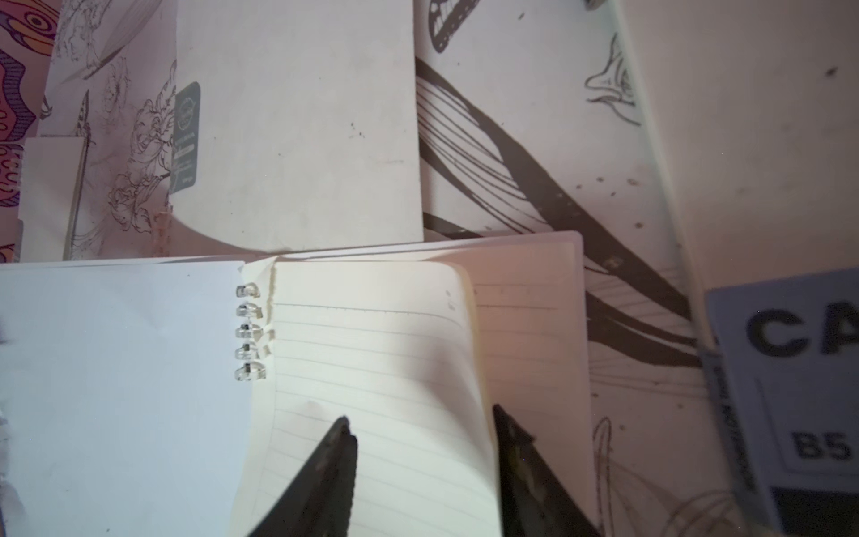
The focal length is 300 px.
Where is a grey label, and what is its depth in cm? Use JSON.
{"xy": [186, 121], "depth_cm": 19.8}
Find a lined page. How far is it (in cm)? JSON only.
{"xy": [374, 342], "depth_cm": 12.2}
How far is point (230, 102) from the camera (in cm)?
17.7
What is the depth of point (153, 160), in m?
0.23
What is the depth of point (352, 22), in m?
0.14
